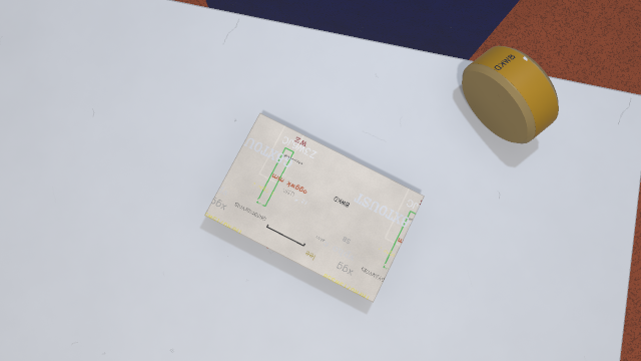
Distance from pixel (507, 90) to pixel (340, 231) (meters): 0.180
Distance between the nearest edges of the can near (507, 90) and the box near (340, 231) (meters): 0.093
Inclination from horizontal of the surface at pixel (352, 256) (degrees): 0
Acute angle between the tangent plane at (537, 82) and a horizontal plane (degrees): 8
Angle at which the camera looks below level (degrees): 82
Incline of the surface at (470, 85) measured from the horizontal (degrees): 90
